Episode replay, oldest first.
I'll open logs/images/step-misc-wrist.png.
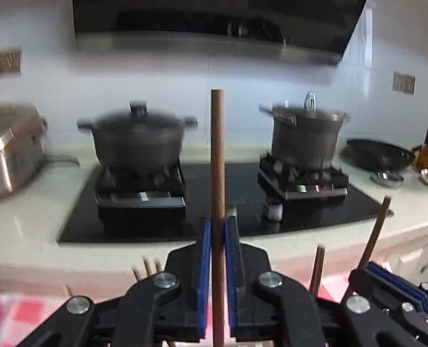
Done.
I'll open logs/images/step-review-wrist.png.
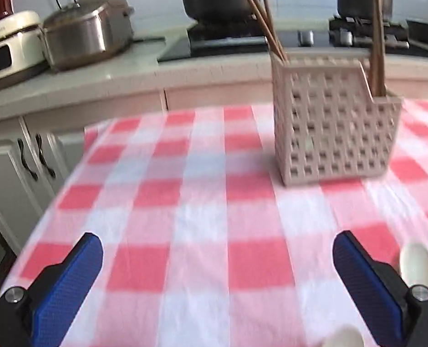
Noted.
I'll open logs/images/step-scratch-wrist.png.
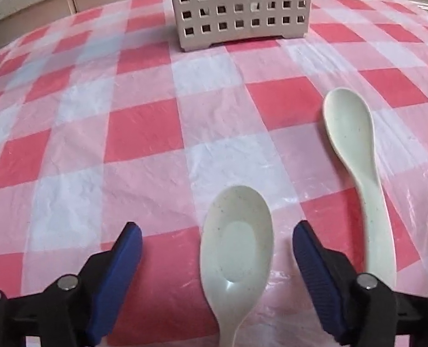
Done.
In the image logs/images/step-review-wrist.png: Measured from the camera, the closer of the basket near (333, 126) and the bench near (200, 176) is the basket.
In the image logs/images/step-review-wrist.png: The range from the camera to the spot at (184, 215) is 31.1 cm.
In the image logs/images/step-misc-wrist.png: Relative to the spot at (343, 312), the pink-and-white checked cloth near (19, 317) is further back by 31.6 cm.
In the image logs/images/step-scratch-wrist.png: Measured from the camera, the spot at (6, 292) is 12.7 cm away.
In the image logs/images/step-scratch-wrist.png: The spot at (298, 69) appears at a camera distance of 23.5 cm.
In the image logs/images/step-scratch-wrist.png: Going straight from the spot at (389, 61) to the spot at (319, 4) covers 18.6 cm.
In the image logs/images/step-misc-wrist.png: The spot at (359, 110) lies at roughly 111.6 cm from the camera.
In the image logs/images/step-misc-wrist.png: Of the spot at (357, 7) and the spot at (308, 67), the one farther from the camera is the spot at (308, 67).
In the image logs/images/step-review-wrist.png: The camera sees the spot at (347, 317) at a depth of 18.4 cm.
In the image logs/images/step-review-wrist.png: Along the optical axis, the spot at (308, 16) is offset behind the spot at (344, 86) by 71.2 cm.
